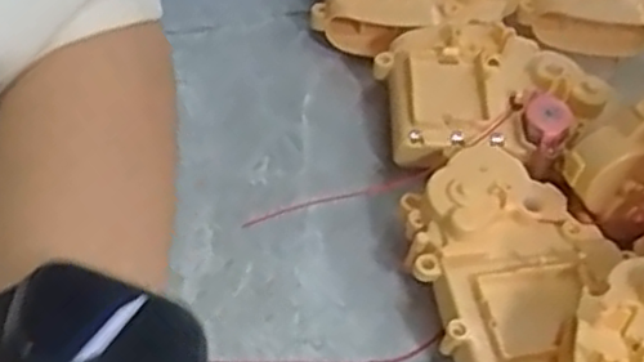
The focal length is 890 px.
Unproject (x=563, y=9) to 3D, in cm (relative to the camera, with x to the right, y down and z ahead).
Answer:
(11.5, -8.2, 44.0)

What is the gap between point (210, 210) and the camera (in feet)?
1.216

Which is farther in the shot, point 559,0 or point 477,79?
point 559,0

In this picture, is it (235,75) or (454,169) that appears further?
(235,75)

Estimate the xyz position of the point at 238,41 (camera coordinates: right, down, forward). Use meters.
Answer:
(-0.042, -0.070, 0.445)

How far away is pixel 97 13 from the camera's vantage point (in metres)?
0.300

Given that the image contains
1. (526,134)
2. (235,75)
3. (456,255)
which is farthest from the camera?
(235,75)

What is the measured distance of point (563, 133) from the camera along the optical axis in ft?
1.249

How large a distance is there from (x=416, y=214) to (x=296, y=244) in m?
0.053

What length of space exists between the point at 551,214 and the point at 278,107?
0.439 ft

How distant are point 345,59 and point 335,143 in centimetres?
5.2

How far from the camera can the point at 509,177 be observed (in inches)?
13.96

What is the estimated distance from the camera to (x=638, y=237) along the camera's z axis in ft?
1.181

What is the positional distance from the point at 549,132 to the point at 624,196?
0.130 ft

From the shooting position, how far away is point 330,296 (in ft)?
1.157

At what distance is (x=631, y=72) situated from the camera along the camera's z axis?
0.472 metres

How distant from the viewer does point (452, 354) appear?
327mm

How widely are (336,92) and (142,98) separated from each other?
14.4cm

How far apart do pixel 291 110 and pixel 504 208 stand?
0.377 ft

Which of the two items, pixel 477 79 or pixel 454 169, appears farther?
pixel 477 79

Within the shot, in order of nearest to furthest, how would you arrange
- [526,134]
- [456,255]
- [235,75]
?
[456,255] → [526,134] → [235,75]

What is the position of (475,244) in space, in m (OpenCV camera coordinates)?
(0.056, 0.023, 0.333)

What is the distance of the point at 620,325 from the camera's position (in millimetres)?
291
